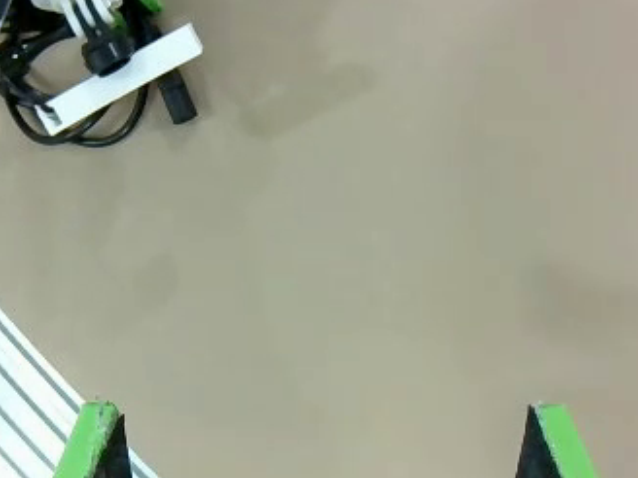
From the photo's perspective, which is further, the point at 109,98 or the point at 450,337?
the point at 450,337

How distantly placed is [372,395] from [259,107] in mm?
191

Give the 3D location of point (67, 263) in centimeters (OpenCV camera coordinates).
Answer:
(-16.4, 1.6, 44.1)

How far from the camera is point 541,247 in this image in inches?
16.57

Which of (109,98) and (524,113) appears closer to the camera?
(109,98)

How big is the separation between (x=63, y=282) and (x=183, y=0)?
0.201 metres

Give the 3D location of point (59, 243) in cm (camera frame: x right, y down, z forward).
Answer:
(-16.9, 0.3, 44.2)

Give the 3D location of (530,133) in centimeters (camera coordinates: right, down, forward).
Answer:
(13.1, -6.6, 42.3)

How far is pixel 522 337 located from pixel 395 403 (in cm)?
8.8

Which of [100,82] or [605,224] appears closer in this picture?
[100,82]

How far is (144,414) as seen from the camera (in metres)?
0.435

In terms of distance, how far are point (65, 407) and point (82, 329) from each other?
0.624 feet

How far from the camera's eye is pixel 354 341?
1.403 ft

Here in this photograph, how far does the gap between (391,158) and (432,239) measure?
0.055m

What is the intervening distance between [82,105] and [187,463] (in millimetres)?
248

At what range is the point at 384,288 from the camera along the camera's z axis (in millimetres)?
427

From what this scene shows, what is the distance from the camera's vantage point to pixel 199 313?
43.4 cm

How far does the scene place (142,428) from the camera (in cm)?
43.5

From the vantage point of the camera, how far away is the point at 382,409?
16.74 inches

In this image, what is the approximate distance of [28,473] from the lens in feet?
1.943

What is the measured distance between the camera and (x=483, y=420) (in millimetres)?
421
